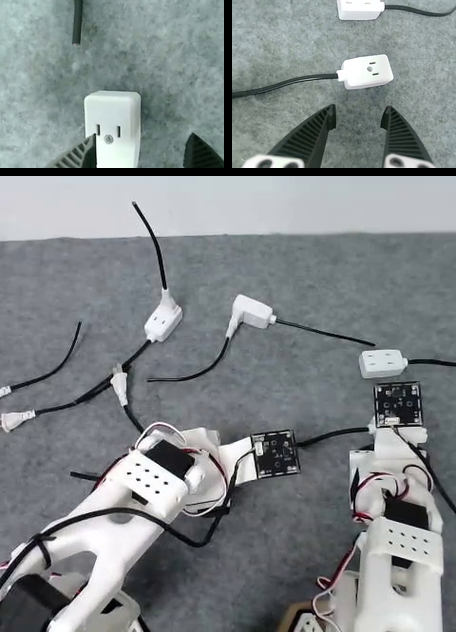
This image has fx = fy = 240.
What is the depth value of the socket seen at column 112, row 135? A rough figure will do. Reply in plain English. In this image, the depth of the socket seen at column 112, row 135 is roughly 0.13 m.
Tell me if the point at column 192, row 77 is beyond 0.062 m from the camera. Yes.
How far away from the viewer does the point at column 223, row 33 sit? A rough figure will do. Reply in plain English. From the lens, the point at column 223, row 33 is about 0.13 m away.
Depth comparison between the point at column 9, row 142 and the point at column 204, row 106: which is farther? Reply in plain English. Depth comparison of the point at column 9, row 142 and the point at column 204, row 106: the farther is the point at column 9, row 142.
I'm wondering how far the socket seen at column 112, row 135 is from the point at column 106, row 96. A rough figure will do. Reply in plain English. The vector from the point at column 106, row 96 to the socket seen at column 112, row 135 has a length of 0.02 m.
